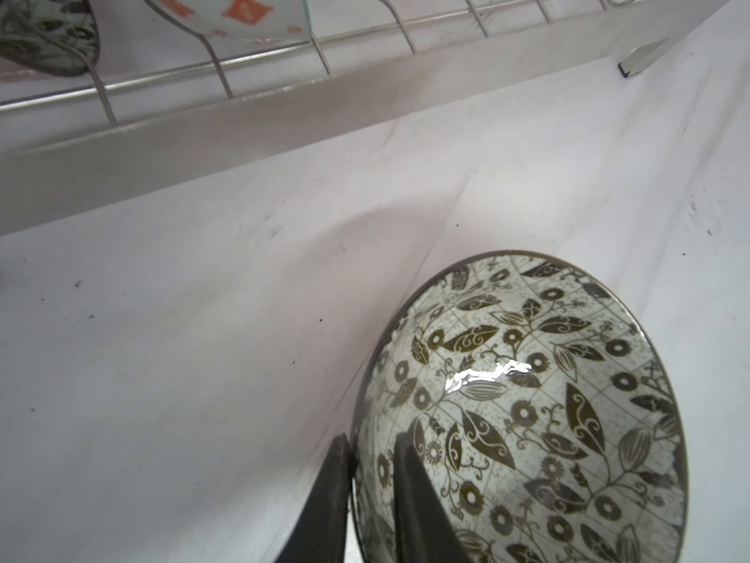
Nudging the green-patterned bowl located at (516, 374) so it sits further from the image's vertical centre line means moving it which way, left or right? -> right
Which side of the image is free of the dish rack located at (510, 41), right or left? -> left
